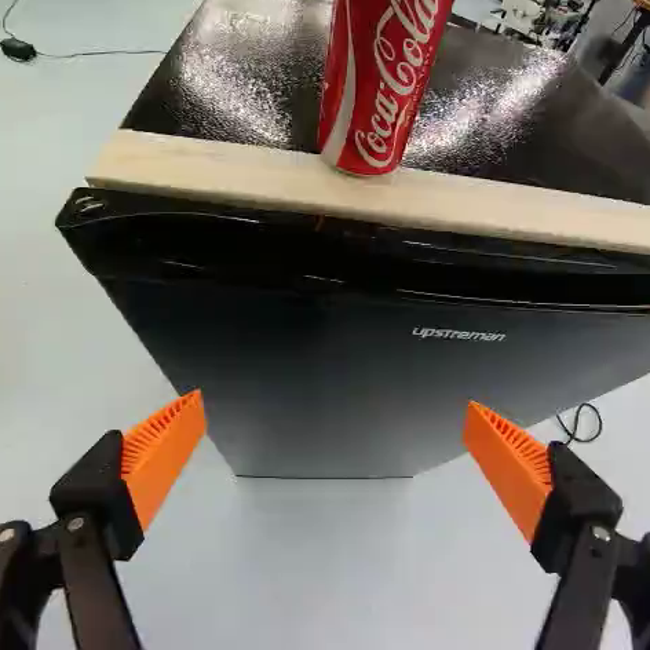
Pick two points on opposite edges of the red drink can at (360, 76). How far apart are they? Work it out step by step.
Real size ≈ 5.7 cm
Endpoints: (325, 72), (426, 85)
Size in the image = √((426 - 325)² + (85 - 72)²) = 102 px
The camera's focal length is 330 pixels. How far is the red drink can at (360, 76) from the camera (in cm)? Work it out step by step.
Depth = focal length × real size / size in the image = 330 × 5.7 / 102 = 18.4 cm
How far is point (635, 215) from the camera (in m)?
0.24
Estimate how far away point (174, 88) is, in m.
0.25
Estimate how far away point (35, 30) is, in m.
1.85
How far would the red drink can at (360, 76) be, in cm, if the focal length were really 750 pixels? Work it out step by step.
Depth = focal length × real size / size in the image = 750 × 5.7 / 102 = 41.9 cm
